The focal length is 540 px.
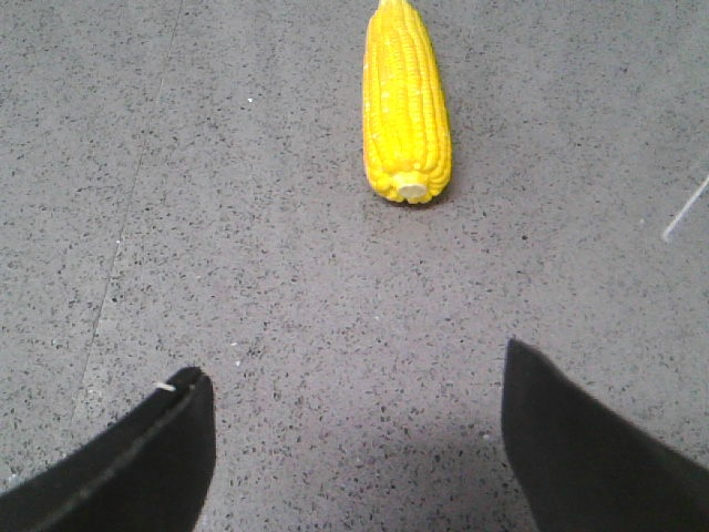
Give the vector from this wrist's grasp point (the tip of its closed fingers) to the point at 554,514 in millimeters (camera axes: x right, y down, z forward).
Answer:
(32, 13, -23)

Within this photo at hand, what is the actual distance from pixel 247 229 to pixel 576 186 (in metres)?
0.21

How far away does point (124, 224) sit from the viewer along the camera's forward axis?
0.33 metres

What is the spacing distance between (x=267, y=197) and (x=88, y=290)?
0.372 feet

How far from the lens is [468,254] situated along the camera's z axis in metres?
0.32

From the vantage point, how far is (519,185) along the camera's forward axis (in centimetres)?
34.6

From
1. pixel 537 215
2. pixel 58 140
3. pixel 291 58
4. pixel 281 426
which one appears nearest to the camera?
pixel 281 426

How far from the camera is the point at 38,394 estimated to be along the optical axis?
271 millimetres

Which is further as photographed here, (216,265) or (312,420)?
(216,265)

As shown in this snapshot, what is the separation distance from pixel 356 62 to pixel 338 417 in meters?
0.26

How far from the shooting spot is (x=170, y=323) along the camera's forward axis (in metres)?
0.29

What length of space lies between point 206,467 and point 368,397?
17.1 centimetres

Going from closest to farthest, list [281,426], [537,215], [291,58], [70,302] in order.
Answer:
[281,426] < [70,302] < [537,215] < [291,58]

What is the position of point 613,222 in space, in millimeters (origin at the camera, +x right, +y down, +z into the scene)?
(158, -19, 332)

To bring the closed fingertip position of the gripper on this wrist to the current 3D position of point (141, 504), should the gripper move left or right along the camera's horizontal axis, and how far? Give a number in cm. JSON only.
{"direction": "left", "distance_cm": 3.4}

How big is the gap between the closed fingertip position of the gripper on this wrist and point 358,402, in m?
0.16

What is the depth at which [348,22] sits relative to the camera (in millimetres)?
427

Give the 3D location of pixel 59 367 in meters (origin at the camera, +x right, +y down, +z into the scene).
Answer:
(-0.148, 0.058, 0.279)

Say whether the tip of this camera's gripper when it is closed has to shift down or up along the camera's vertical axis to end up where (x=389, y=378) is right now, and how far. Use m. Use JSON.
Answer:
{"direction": "down", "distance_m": 0.032}

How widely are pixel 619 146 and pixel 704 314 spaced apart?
0.402 feet

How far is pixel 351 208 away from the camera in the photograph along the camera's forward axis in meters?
0.33

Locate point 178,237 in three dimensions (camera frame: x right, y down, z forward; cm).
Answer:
(-10.1, -0.9, 32.1)

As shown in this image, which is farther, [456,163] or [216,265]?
[456,163]

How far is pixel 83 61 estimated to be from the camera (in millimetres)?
397

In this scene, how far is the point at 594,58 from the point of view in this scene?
410 millimetres

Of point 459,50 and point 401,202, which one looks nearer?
point 401,202

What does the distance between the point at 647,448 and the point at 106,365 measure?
0.864 ft
